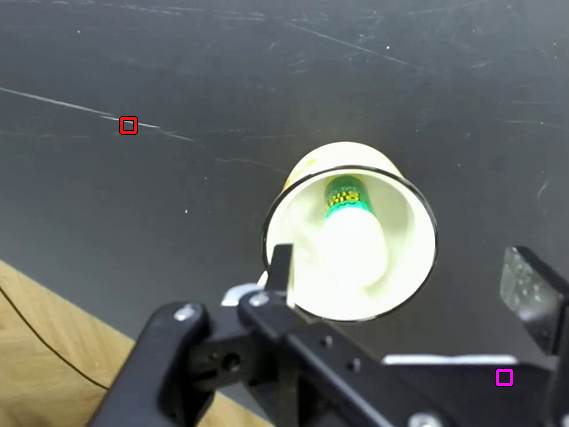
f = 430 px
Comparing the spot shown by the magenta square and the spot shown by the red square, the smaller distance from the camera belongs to the spot shown by the magenta square.
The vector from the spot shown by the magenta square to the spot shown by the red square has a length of 28.5 centimeters.
